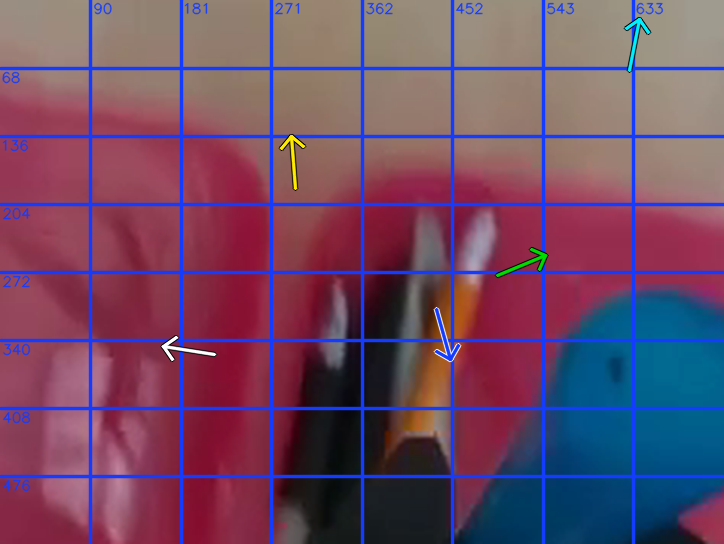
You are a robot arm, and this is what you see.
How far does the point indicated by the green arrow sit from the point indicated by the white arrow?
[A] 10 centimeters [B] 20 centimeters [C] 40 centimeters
A
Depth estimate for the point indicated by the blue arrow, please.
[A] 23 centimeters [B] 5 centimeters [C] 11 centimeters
A
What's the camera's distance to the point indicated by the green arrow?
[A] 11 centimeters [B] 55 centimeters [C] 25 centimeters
C
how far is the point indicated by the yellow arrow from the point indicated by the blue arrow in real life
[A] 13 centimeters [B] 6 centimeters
B
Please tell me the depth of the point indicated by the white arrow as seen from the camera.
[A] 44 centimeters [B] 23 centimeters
B
